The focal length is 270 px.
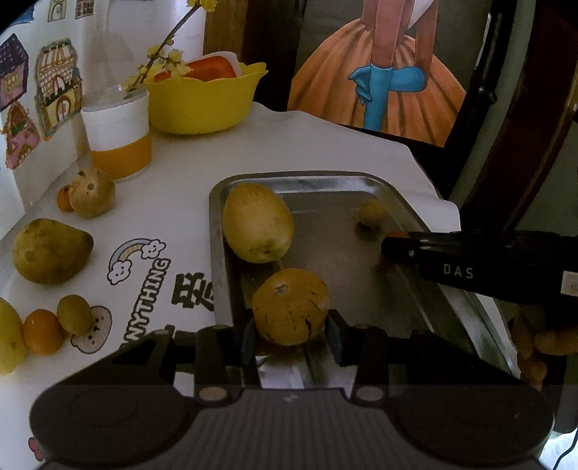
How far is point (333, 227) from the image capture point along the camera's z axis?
0.252 meters

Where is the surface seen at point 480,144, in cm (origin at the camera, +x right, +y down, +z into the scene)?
(71.8, -40.5, 77.7)

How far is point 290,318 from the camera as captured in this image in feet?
0.433

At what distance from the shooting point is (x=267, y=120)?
432 mm

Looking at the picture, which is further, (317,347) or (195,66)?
(195,66)

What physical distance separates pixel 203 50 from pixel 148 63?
10.79 inches

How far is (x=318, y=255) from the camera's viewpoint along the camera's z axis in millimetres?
225

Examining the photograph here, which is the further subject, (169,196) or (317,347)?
(169,196)

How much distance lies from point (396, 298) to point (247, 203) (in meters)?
0.137

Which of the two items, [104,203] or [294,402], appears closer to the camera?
[294,402]

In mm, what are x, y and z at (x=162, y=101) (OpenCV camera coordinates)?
(-169, -194, 280)

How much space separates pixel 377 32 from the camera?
0.529 metres

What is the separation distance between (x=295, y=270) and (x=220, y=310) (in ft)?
0.180

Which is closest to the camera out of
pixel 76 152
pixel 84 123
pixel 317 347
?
pixel 317 347

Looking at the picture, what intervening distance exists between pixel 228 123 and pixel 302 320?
1.083 ft

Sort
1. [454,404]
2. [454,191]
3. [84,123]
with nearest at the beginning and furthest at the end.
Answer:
1. [454,404]
2. [84,123]
3. [454,191]

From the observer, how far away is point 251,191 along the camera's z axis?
186mm

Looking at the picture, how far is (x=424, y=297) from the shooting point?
0.206 metres

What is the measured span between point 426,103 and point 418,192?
0.591 meters

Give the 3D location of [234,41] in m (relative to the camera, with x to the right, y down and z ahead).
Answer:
(-0.105, -0.389, 0.379)

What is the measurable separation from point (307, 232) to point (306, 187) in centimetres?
6.8

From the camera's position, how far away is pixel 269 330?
0.444ft

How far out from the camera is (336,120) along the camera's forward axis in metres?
0.737
